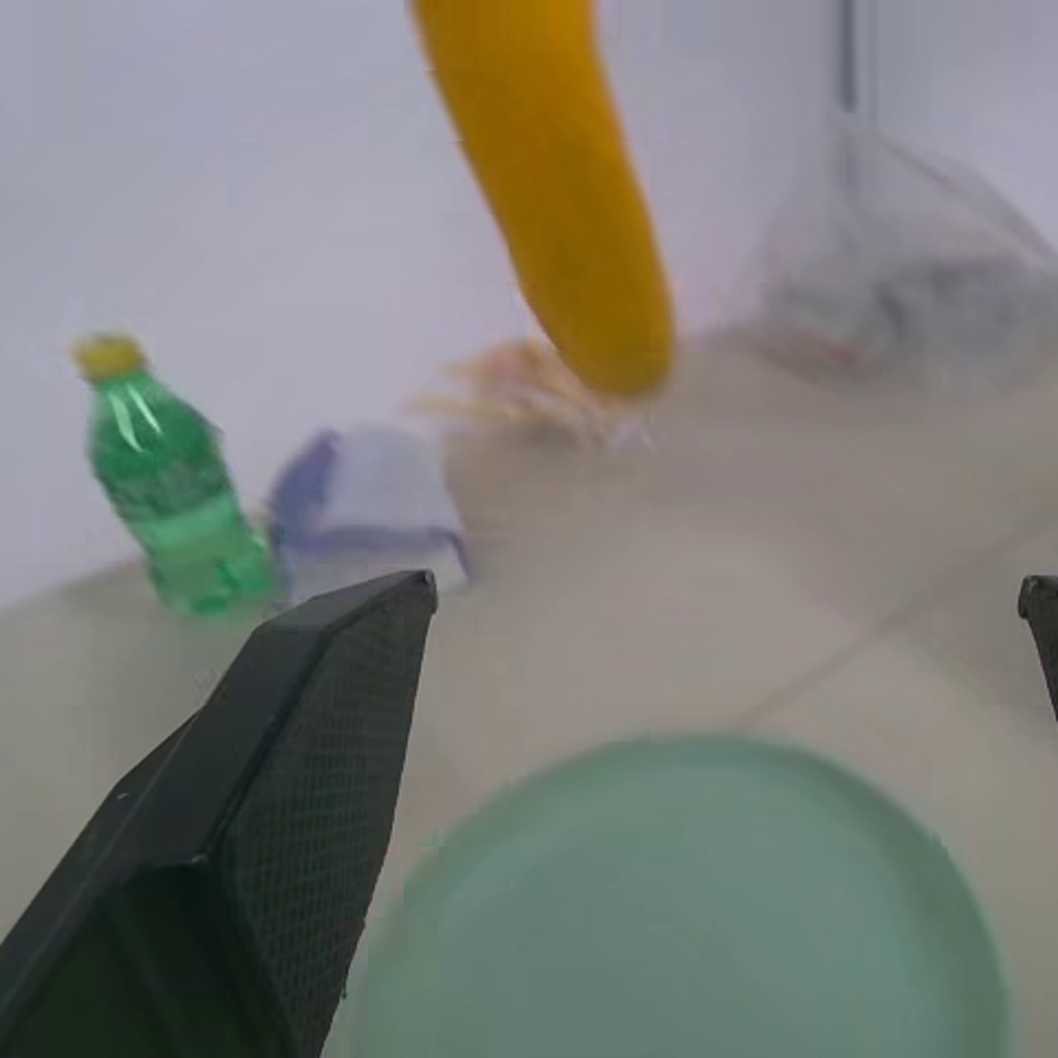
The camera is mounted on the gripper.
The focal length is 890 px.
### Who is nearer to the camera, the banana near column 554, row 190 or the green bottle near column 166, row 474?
the banana

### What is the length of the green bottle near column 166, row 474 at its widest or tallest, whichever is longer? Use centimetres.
17 centimetres

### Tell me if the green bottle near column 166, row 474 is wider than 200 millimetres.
no

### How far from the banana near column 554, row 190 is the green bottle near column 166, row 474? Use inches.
15 inches

